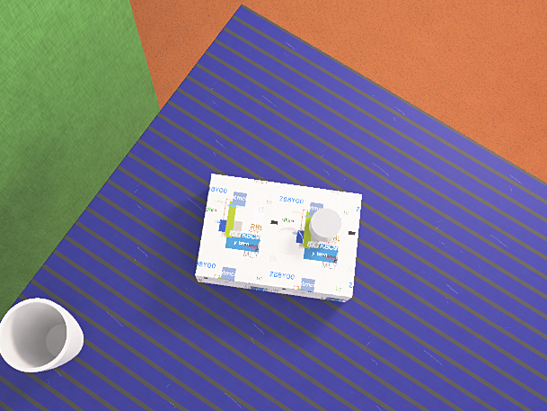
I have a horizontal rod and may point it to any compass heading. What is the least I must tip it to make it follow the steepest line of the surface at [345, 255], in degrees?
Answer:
0°.
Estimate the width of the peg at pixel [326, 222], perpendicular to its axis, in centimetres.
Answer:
3.8 centimeters.
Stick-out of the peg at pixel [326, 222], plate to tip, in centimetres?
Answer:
2.3 centimeters.
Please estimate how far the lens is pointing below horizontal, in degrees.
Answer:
72°.
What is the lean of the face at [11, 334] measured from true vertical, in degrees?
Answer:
5°.
